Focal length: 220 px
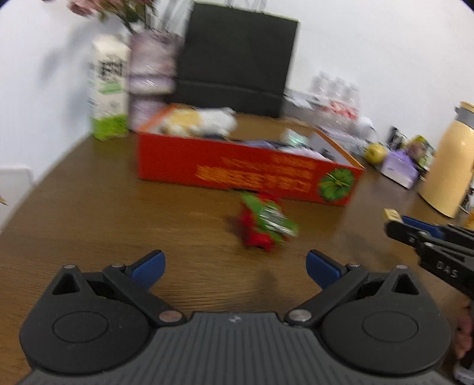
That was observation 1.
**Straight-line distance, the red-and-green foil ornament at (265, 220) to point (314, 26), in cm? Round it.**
Best guess: 64 centimeters.

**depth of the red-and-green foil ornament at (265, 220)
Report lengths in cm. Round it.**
Looks like 21 centimeters.

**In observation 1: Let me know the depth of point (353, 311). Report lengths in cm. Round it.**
Point (353, 311) sits about 6 centimeters away.

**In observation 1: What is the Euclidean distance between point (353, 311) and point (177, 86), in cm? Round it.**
Roughly 50 centimeters.

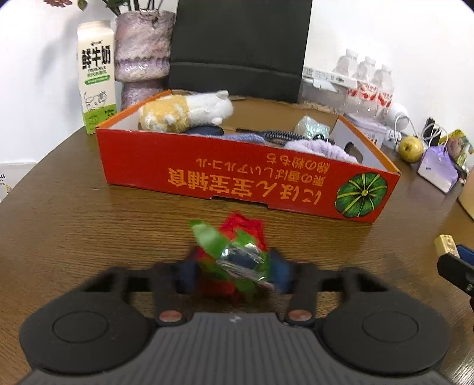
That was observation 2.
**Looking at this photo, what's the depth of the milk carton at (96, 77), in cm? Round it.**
31 centimeters.

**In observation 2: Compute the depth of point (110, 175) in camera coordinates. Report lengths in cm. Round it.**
About 23 centimeters from the camera.

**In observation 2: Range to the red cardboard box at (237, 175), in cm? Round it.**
I'd estimate 21 centimeters.

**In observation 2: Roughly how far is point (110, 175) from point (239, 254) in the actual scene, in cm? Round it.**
Around 19 centimeters, point to point.

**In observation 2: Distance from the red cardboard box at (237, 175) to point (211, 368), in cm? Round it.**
Around 18 centimeters, point to point.

